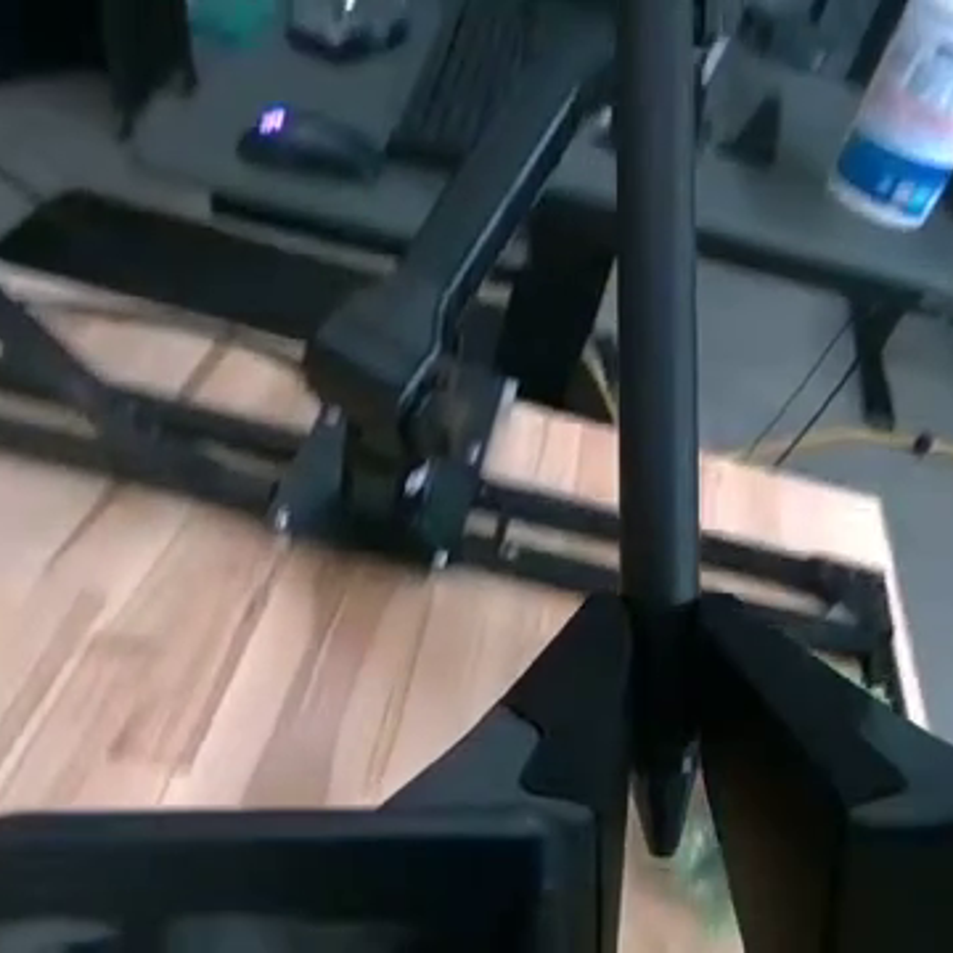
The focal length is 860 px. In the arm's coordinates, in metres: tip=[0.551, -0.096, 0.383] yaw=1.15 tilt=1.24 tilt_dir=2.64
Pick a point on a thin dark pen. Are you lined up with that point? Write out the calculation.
Thin dark pen: at (655, 636)
Going straight down, the gripper lands at: (673, 624)
Gap right in the image ≈ -0.004 m
Gap up in the image ≈ -0.006 m
Image right, in the arm's axes = (cos(yaw), sin(yaw)) = (cos(1.15), sin(1.15)) = (0.408, 0.913)
Image up, in the arm's axes = (-sin(yaw), cos(yaw)) = (-0.913, 0.408)
Move = gap right × image right + gap up × image up = -0.004 × (0.408, 0.913) + (-0.006) × (-0.913, 0.408) = (0.004, -0.006) m
Target = tip + move = (0.551, -0.096) + (0.004, -0.006) = (0.555, -0.102) m
Distance to move = √(0.004² + (-0.006)²) = 0.007 m
Lined up (within 0.02 m)? 0.007 < 0.02, so yes
